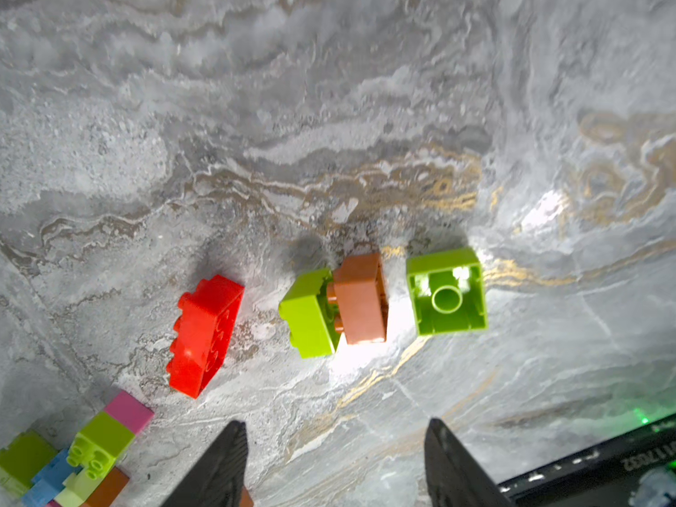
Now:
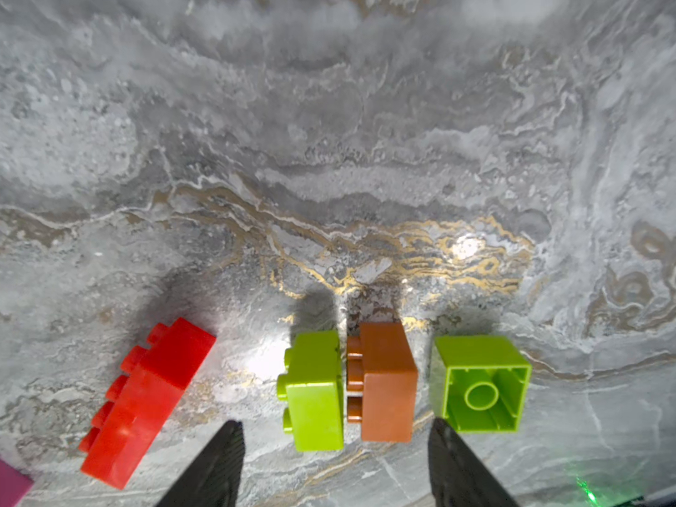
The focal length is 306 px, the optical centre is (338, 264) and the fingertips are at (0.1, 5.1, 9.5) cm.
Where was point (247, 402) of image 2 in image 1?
[277, 337]
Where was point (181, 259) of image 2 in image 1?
[209, 230]
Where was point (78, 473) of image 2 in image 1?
[178, 405]
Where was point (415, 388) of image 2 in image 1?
[383, 299]
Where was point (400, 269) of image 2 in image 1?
[366, 206]
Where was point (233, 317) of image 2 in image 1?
[252, 269]
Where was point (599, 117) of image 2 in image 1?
[508, 25]
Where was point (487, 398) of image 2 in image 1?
[453, 301]
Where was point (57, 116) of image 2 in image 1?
[121, 147]
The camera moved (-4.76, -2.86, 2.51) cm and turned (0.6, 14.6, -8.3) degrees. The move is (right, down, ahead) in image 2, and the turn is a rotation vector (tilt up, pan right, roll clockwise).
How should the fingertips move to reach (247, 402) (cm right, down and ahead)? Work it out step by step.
In image 1: (277, 337)
Lens distortion: small
Without the rotation = (277, 337) rotated by (-0.6, -14.6, 8.3) degrees = (178, 331)
Parallax in y = 331 - 402 = -71 px
Pixels from centre = 331 - 264 = 67 px
Depth = (focal length * move down - pixels from centre * move ahead) / parallax = (306 * (-2.86) - 67 * 2.51) / (-71) = (-875.16 - 168.17) / (-71) = -1043.33 / (-71) = 14.7 cm
Right of the camera ~ -4.3 cm
Down from the camera ~ 6.2 cm
From the fingertips = (right, down, depth) - fingertips = (-4.3, 6.2, 14.7) - (0.1, 5.1, 9.5) = (-4.4, 1.1, 5.2) cm
If I closed now, would that point be between the fingertips? no
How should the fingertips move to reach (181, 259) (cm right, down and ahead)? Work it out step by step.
In image 1: (209, 230)
Lens distortion: small
Without the rotation = (209, 230) rotated by (-0.6, -14.6, 8.3) degrees = (112, 201)
Parallax in x = 112 - 181 = -69 px
Pixels from centre = 112 - 338 = -226 px
Depth = (focal length * move right - pixels from centre * move ahead) / parallax = (306 * (-4.76) - (-226) * 2.51) / (-69) = (-1456.56 - (-567.26)) / (-69) = -889.3 / (-69) = 12.9 cm
Right of the camera = (x - centre x) * depth / focal length = (181 - 338) * 12.9 / 306 = -6.6 cm
Down from the camera = (y - centre y) * depth / focal length = (259 - 264) * 12.9 / 306 = -0.2 cm
From the fingertips = (right, down, depth) - fingertips = (-6.6, -0.2, 12.9) - (0.1, 5.1, 9.5) = (-6.7, -5.3, 3.4) cm
If I closed now, would that point be between the fingertips? no
